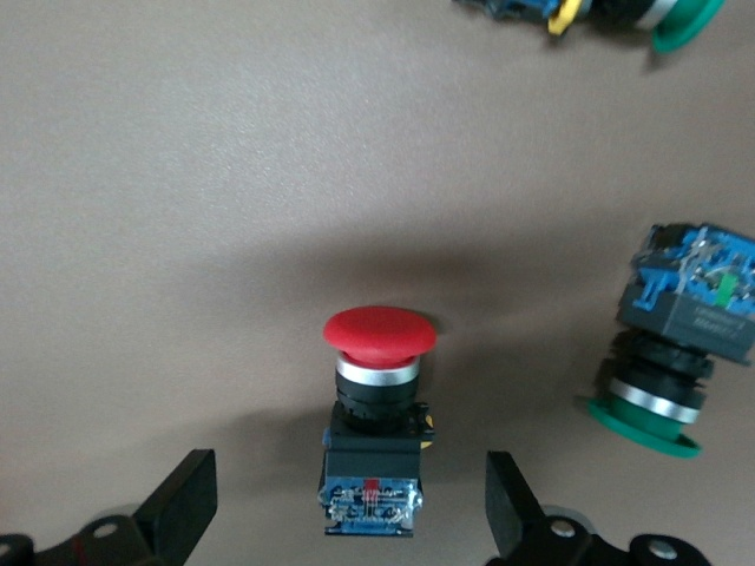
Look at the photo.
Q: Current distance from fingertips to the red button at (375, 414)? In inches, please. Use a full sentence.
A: Right now, the red button at (375, 414) is 0.9 inches from the gripper tips.
